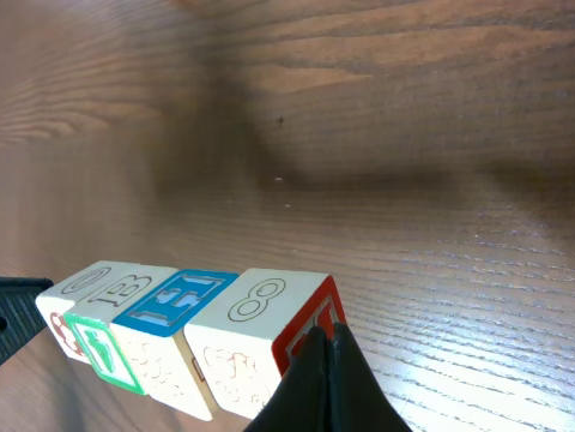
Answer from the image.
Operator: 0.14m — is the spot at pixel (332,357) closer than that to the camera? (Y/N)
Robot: Y
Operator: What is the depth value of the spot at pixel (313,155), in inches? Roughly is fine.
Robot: 9in
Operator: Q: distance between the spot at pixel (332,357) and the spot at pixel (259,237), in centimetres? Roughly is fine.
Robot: 17cm
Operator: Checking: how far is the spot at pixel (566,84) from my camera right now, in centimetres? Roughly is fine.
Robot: 14cm
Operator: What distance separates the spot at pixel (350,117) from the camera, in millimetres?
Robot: 202mm
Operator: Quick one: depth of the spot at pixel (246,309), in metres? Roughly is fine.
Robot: 0.10m
